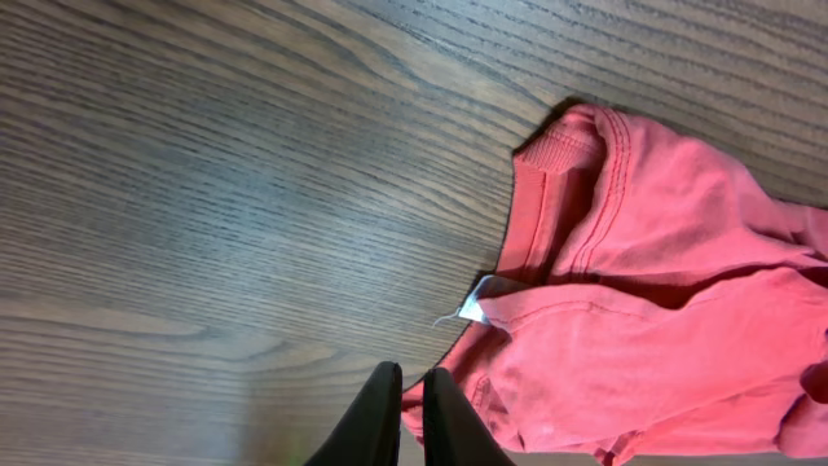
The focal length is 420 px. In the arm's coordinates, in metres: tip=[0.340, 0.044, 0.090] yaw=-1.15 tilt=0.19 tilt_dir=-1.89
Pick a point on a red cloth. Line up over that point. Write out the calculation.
Red cloth: pixel (653, 356)
Spot straight below the gripper: (380, 185)
Offset right in the image ~ 0.161 m
Offset up in the image ~ -0.119 m
Image right, in the arm's axes = (cos(yaw), sin(yaw)) = (cos(-1.15), sin(-1.15)) = (0.408, -0.913)
Image up, in the arm's axes = (-sin(yaw), cos(yaw)) = (0.913, 0.408)
Move = offset right * image right + offset up * image up = 0.161 * (0.408, -0.913) + (-0.119) * (0.913, 0.408) = (-0.043, -0.196) m
Target = tip + move = (0.340, 0.044) + (-0.043, -0.196) = (0.297, -0.152) m
Distance to move = sqrt((-0.043)**2 + (-0.196)**2) = 0.201 m
Already lined up (within 0.02 m)? 0.201 >= 0.02, so no
